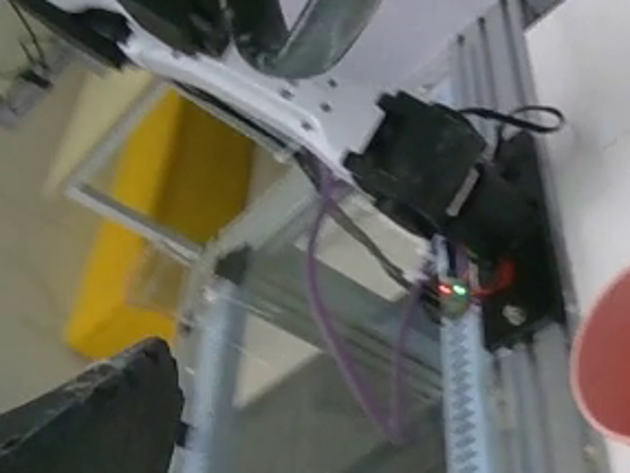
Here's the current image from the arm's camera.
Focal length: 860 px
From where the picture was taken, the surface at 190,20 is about 15.4 inches away.
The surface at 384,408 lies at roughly 27.4 inches from the camera.
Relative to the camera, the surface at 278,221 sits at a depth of 40.7 inches.
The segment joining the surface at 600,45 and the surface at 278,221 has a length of 18.5 inches.
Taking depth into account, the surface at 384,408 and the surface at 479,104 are 11.5 inches apart.
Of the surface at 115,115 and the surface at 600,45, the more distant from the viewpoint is the surface at 115,115.
